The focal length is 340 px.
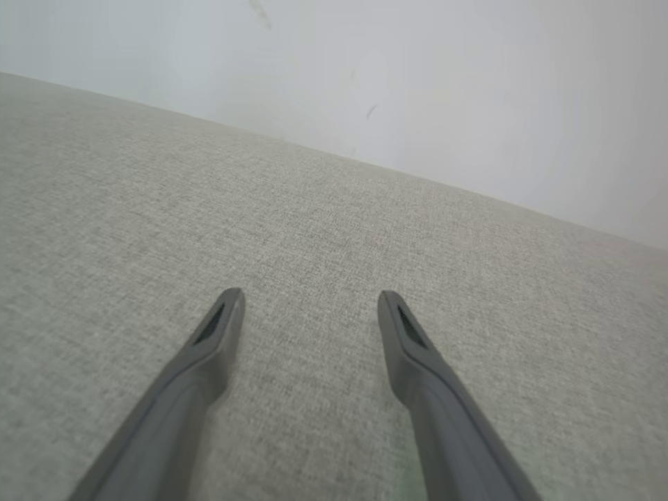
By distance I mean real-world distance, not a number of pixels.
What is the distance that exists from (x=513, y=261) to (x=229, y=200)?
0.140m

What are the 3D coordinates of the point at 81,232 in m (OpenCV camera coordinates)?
(-0.094, -0.007, 0.121)

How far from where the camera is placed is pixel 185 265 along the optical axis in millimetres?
119

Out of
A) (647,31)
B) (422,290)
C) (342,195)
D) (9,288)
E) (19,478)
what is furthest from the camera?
(647,31)

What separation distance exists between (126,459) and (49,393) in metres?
0.042

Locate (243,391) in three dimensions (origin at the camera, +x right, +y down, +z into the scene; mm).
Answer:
(-24, 37, 89)

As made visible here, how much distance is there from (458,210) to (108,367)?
184mm

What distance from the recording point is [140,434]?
5.8 cm

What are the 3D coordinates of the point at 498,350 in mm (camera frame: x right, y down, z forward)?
(56, 34, 120)

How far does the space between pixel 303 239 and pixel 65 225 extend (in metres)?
0.092

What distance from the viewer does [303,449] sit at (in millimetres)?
82

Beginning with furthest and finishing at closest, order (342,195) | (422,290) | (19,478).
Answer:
(342,195)
(422,290)
(19,478)

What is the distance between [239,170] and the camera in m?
0.187

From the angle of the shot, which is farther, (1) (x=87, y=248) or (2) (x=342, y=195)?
(2) (x=342, y=195)

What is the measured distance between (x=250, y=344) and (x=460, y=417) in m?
0.059

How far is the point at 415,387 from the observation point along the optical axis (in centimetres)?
8.0

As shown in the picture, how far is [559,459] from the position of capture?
3.74 inches

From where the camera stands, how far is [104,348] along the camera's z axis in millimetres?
89

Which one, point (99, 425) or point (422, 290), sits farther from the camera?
point (422, 290)

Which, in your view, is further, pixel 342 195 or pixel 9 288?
pixel 342 195

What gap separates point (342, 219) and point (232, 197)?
5.4cm

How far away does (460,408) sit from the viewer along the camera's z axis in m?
0.070

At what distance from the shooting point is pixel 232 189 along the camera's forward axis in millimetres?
168
